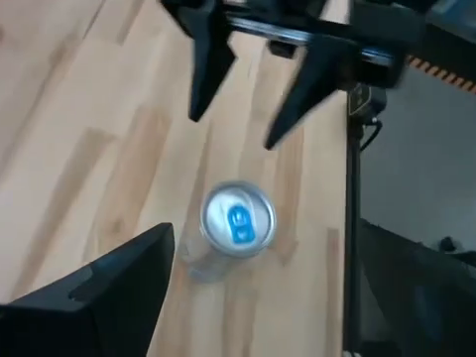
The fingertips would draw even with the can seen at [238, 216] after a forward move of 9.6 centimetres.
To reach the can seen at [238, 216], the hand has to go left.
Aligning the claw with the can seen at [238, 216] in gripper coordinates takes 1.0 centimetres to the left and 3.9 centimetres down.
